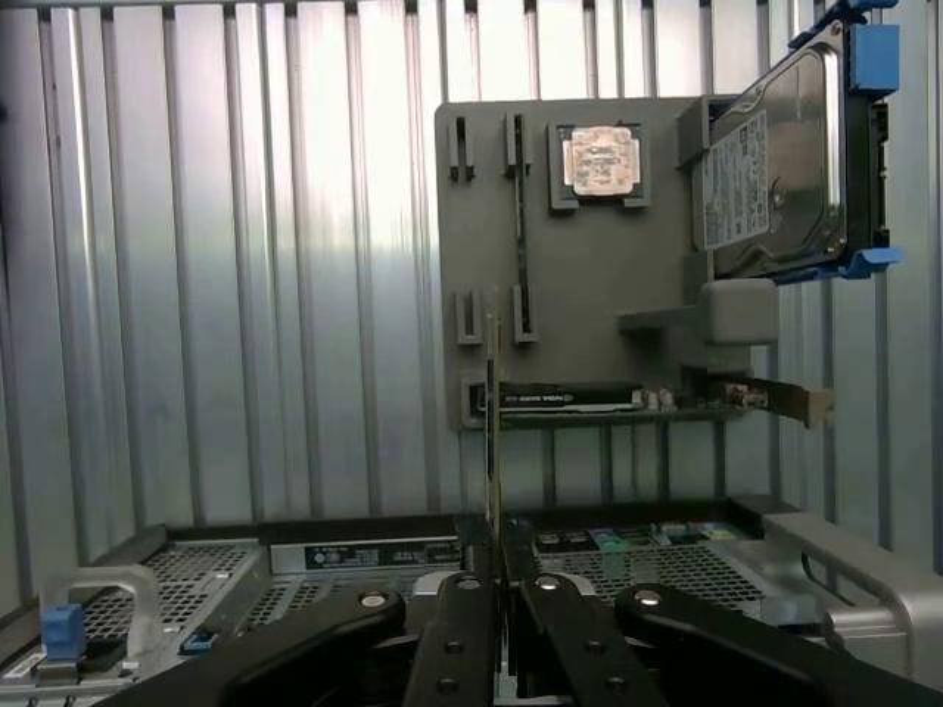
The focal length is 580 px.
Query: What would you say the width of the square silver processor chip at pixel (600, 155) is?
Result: 4.8 centimeters
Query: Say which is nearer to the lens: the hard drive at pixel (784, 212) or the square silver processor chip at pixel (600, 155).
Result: the hard drive
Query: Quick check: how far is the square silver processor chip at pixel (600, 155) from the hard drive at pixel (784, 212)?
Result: 12.9 centimeters
